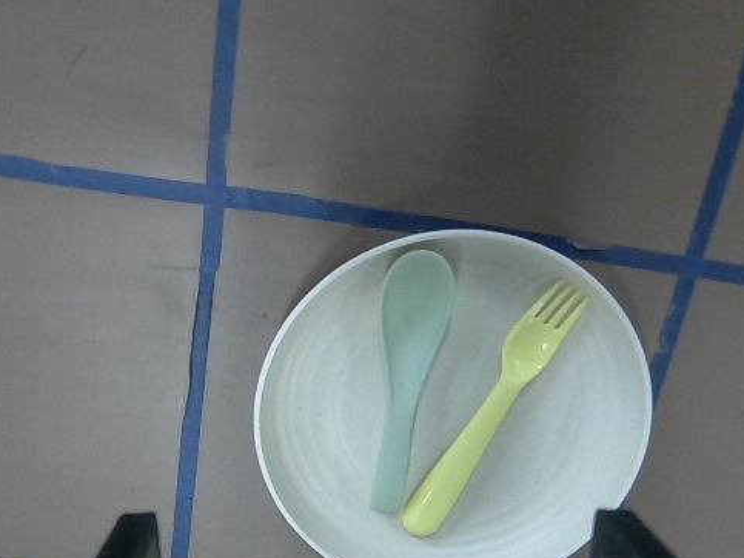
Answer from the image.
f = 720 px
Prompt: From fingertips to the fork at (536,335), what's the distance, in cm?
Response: 23.1 centimetres

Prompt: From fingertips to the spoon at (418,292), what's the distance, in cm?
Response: 22.2 centimetres

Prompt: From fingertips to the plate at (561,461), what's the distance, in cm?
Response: 26.6 centimetres

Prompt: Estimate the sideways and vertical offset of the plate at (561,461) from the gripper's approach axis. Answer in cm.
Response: 11.5 centimetres right; 6.7 centimetres down

